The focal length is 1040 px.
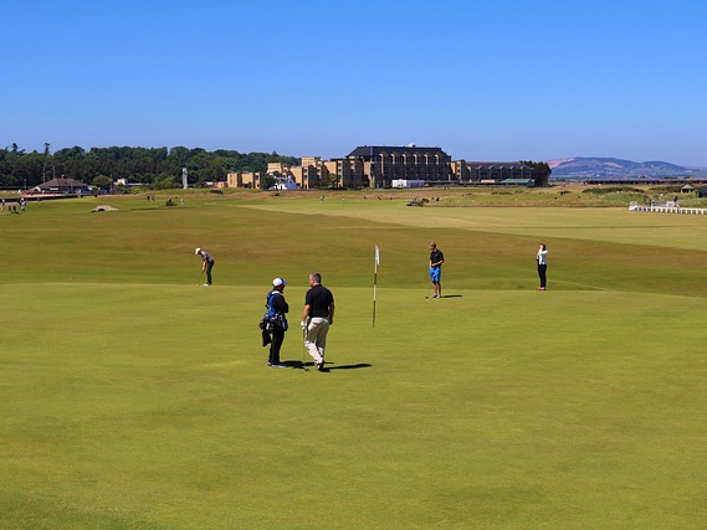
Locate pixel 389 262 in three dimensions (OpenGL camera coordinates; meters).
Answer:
(2.27, 0.16, -65.44)

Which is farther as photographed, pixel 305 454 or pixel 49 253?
pixel 49 253

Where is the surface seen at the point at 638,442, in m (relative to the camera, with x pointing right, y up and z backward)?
(4.48, -2.80, -16.36)

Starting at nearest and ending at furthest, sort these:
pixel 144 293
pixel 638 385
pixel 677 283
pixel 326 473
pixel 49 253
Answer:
pixel 326 473 < pixel 638 385 < pixel 144 293 < pixel 677 283 < pixel 49 253

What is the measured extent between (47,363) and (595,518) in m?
14.5

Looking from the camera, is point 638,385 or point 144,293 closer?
point 638,385

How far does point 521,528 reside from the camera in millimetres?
12108

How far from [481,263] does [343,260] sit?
31.4 feet

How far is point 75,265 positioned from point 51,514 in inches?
2127

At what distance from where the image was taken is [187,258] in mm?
69694

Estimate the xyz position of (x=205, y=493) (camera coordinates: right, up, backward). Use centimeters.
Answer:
(-188, -291, -1324)

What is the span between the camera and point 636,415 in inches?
725

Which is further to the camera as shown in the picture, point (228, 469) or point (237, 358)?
point (237, 358)

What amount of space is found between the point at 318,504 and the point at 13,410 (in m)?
7.39

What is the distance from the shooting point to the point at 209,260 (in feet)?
157

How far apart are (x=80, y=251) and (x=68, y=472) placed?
208 ft

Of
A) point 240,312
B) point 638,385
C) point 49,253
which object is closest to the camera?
point 638,385

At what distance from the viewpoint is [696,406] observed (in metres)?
19.0

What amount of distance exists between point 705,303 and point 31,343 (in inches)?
925

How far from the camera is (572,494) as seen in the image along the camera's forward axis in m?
13.5

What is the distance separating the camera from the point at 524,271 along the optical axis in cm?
5818

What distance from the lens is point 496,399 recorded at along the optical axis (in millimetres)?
19764

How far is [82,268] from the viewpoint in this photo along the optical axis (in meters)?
61.8
